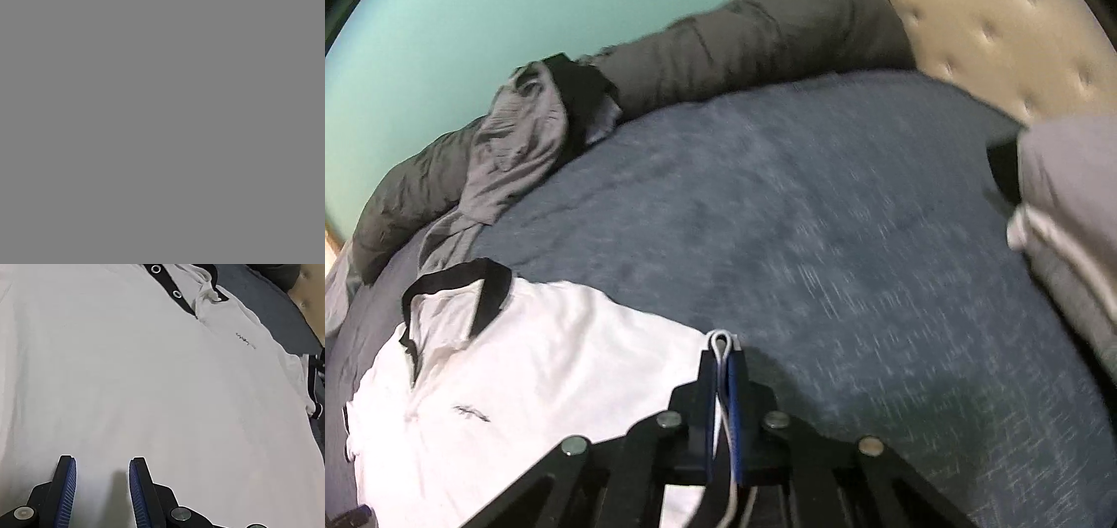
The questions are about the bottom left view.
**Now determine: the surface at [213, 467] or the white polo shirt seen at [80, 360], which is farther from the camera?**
The surface at [213, 467], by depth.

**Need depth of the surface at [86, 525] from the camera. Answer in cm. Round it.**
Looks like 11 centimeters.

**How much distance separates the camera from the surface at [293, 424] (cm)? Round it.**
Around 33 centimeters.

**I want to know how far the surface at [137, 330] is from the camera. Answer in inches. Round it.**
I'd say 8 inches.

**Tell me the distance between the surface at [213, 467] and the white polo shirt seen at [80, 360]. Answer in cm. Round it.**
Straight line: 12 centimeters.

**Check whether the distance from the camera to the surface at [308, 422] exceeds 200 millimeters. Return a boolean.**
True

